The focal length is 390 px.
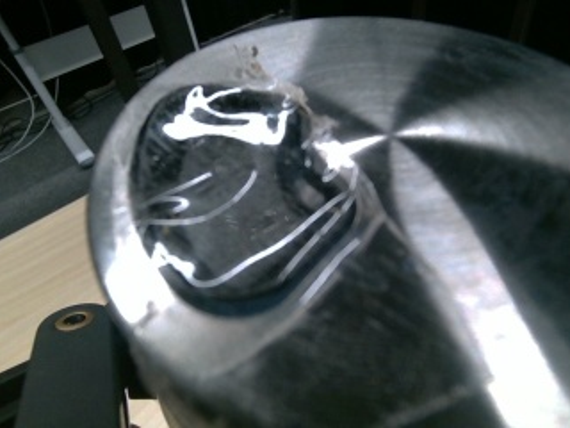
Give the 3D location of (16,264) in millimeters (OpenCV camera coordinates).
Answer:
(-239, 45, 345)

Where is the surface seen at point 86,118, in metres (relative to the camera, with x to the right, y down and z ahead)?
(-0.975, -0.468, 1.902)

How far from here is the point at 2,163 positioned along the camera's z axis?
5.643 ft

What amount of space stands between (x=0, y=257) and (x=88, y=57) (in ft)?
5.58

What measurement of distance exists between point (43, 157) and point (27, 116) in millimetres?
359

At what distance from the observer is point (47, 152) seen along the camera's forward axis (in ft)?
5.68

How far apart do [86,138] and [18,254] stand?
161.3cm

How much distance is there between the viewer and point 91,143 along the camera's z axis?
1740 mm

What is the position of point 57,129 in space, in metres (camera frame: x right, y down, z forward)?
(-1.017, -0.379, 1.735)

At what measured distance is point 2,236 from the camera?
4.538 ft

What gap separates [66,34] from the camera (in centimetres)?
165.0

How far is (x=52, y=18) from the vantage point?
161.6 centimetres

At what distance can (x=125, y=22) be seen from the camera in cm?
177.7

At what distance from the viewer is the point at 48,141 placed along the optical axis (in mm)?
1786

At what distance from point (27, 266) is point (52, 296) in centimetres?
5.2

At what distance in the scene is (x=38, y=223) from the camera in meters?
0.38
